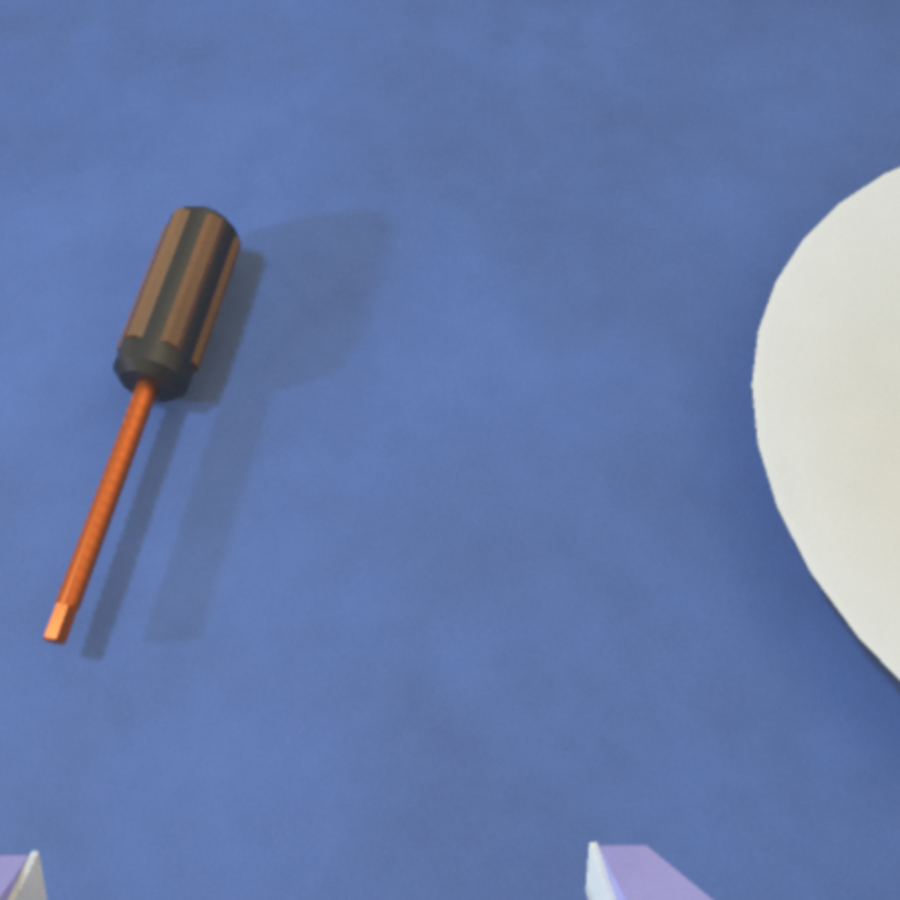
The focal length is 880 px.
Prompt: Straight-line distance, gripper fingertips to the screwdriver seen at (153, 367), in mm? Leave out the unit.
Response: 174

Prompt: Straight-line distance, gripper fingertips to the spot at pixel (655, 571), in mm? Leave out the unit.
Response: 151

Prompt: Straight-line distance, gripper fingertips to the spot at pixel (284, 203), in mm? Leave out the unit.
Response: 246

